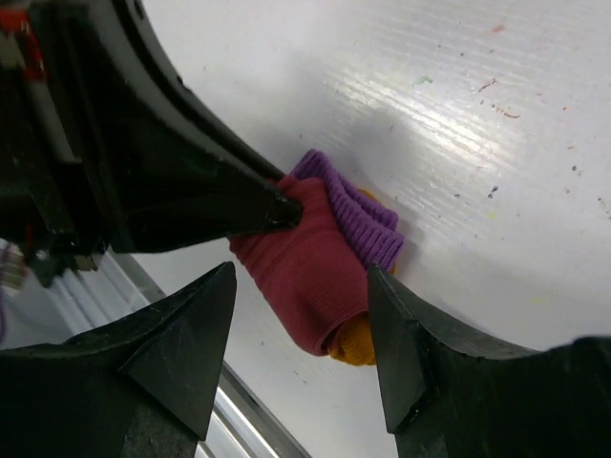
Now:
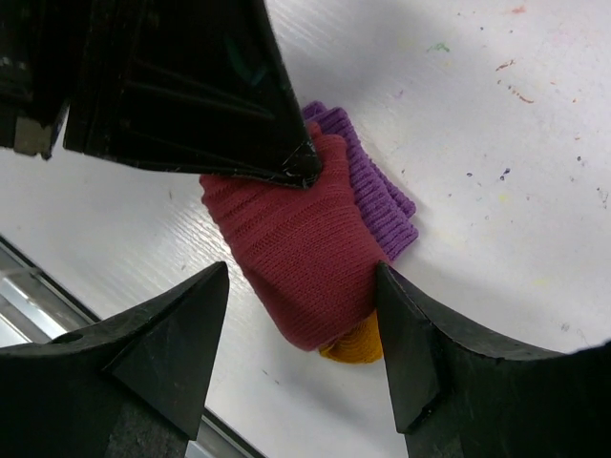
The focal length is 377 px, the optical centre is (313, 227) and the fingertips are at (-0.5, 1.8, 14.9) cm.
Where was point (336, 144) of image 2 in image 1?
[309, 186]
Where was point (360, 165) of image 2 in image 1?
[336, 194]
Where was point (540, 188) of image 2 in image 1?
[532, 203]
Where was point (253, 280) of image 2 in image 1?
[269, 299]
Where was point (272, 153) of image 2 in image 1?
[255, 211]
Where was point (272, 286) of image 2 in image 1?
[281, 302]
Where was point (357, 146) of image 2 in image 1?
[333, 179]
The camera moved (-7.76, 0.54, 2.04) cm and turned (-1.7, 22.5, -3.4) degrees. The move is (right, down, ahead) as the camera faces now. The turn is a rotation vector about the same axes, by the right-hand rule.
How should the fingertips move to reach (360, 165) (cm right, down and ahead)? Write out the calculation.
In image 1: (336, 194)
Lens distortion: small
Corrected for the turn = (336, 194) rotated by (1.7, -22.5, 3.4) degrees = (185, 177)
Disparity in x = 185 - 360 = -175 px
Pixels from centre = 185 - 313 = -128 px
Depth = (focal length × move right - pixels from centre × move ahead) / disparity = (377 × (-7.76) - (-128) × 2.04) / (-175) = (-2925.52 - (-261.12)) / (-175) = -2664.4 / (-175) = 15.2 cm
Right of the camera = (x - centre x) × depth / focal length = (360 - 313) × 15.2 / 377 = 1.9 cm
Down from the camera = (y - centre y) × depth / focal length = (165 - 227) × 15.2 / 377 = -2.5 cm
From the fingertips = (right, down, depth) - fingertips = (1.9, -2.5, 15.2) - (-0.5, 1.8, 14.9) = (2.4, -4.3, 0.3) cm
If I closed now, would that point be between the fingertips? no
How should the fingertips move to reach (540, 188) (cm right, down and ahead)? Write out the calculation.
In image 1: (532, 203)
Lens distortion: small
Corrected for the turn = (532, 203) rotated by (1.7, -22.5, 3.4) degrees = (365, 203)
Disparity in x = 365 - 540 = -175 px
Pixels from centre = 365 - 313 = 52 px
Depth = (focal length × move right - pixels from centre × move ahead) / disparity = (377 × (-7.76) - 52 × 2.04) / (-175) = (-2925.52 - 106.08) / (-175) = -3031.6 / (-175) = 17.3 cm
Right of the camera = (x - centre x) × depth / focal length = (540 - 313) × 17.3 / 377 = 10.4 cm
Down from the camera = (y - centre y) × depth / focal length = (188 - 227) × 17.3 / 377 = -1.8 cm
From the fingertips = (right, down, depth) - fingertips = (10.4, -1.8, 17.3) - (-0.5, 1.8, 14.9) = (10.9, -3.6, 2.4) cm
If I closed now, would that point be between the fingertips? no
